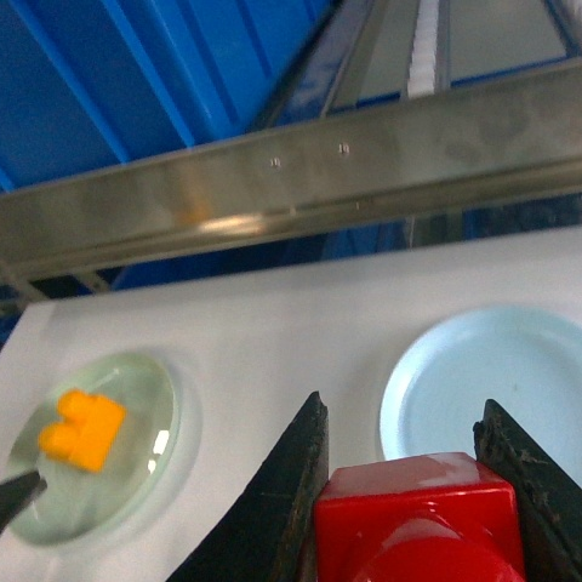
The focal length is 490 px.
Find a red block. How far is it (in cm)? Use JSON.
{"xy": [421, 515], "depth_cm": 7.4}
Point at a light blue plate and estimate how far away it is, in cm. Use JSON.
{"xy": [543, 388], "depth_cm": 36.2}
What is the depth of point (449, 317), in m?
0.43
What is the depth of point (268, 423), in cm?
42.2
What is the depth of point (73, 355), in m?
0.56
